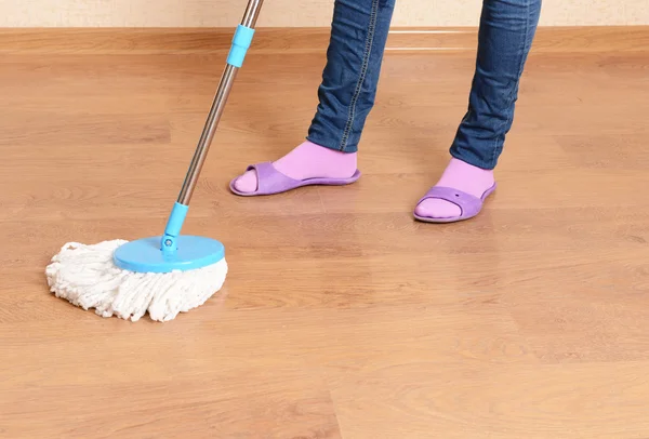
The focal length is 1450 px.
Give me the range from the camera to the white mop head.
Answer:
Estimated at 7.3 ft.
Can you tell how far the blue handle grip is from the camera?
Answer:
About 7.5 ft.
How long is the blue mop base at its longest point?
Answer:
Somewhere around 0.6 ft.
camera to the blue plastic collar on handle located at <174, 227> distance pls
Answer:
Close to 7.5 ft.
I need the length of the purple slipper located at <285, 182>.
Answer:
Looks like 0.8 ft.
